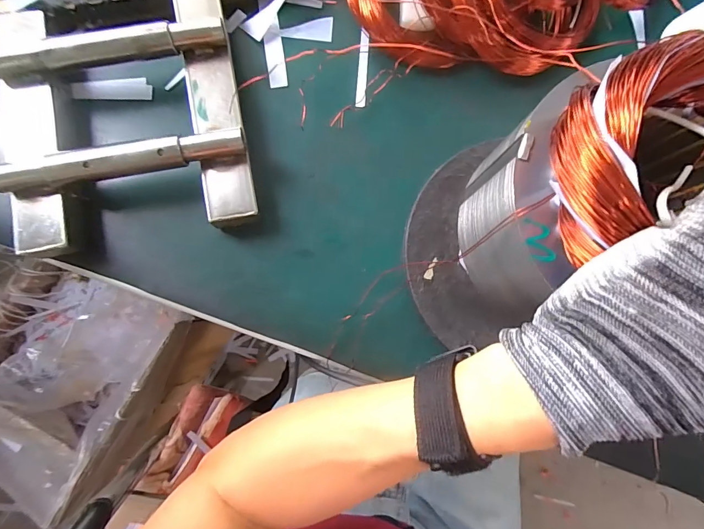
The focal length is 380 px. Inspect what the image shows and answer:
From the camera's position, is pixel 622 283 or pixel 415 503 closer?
pixel 622 283

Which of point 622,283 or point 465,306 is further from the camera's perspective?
point 465,306

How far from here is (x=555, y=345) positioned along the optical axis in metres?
0.17

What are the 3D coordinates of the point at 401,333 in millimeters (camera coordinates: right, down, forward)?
(39, 54, 306)

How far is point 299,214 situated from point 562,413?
23.0cm

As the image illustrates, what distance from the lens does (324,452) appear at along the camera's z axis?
0.22 metres

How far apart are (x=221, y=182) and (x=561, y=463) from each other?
1.09 meters

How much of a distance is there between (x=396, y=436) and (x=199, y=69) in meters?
0.30

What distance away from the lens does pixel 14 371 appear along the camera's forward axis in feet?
1.98

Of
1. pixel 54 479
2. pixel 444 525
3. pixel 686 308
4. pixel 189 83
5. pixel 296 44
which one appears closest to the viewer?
pixel 686 308

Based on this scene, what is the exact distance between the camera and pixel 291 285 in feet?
1.01

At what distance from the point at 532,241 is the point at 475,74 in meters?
0.23

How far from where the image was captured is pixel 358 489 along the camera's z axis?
217 millimetres

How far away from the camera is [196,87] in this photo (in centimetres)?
30.4

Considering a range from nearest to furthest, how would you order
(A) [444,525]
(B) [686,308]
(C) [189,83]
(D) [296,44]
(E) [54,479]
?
(B) [686,308]
(C) [189,83]
(D) [296,44]
(A) [444,525]
(E) [54,479]

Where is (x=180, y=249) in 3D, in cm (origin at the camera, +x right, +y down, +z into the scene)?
(-14.2, -1.3, 31.7)

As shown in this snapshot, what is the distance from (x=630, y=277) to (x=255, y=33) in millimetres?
347

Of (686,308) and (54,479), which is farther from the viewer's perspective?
(54,479)

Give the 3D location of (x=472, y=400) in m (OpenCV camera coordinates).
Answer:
(0.060, 0.068, 0.195)

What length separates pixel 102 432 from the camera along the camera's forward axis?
1.827 ft

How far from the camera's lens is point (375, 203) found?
12.84 inches

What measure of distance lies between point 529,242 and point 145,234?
290 mm

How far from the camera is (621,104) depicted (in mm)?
155
